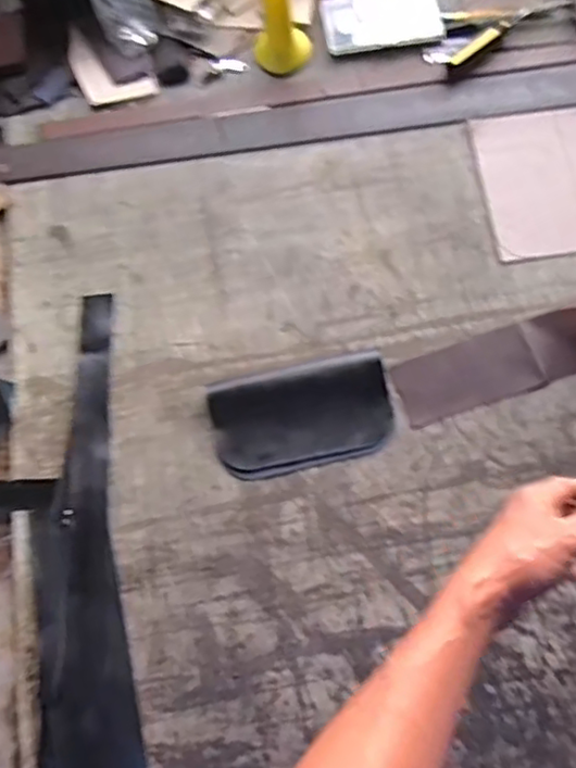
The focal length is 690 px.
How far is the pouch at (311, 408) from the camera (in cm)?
62.4
